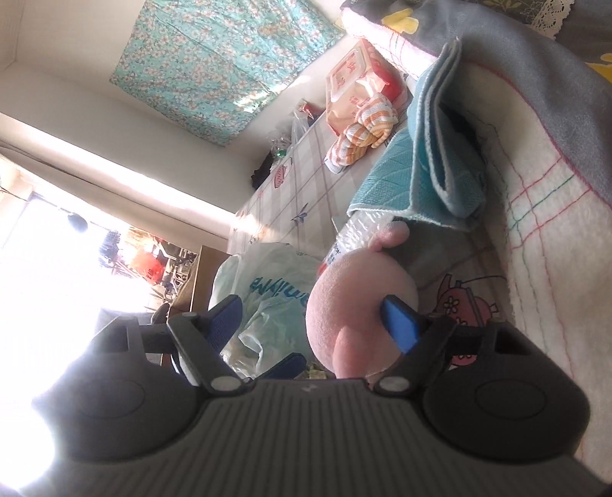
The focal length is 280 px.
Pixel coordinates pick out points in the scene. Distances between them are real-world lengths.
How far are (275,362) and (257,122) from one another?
2.192 m

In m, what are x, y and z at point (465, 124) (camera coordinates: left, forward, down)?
(-0.115, 0.178, -0.084)

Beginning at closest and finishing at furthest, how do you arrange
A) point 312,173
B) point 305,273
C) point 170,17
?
point 305,273 < point 312,173 < point 170,17

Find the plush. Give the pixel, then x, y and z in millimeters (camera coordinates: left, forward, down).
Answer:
(356, 306), at (-21, 128, 32)

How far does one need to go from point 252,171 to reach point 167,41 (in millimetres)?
1347

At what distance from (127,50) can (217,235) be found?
174.8cm

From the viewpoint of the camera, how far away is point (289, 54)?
5.515ft

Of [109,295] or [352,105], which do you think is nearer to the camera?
[352,105]

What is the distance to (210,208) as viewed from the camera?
2015 millimetres

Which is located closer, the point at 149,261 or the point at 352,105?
the point at 352,105

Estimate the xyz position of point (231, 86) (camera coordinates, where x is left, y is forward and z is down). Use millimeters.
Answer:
(591, 1855, -1130)

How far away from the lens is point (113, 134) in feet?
5.459

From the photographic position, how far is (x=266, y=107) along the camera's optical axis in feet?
6.662

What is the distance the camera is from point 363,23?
0.955 ft

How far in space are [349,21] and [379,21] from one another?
13.0cm

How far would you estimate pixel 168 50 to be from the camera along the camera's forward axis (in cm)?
157.6

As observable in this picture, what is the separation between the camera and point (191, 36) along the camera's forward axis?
1.512 meters

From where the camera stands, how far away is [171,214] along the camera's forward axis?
6.711ft
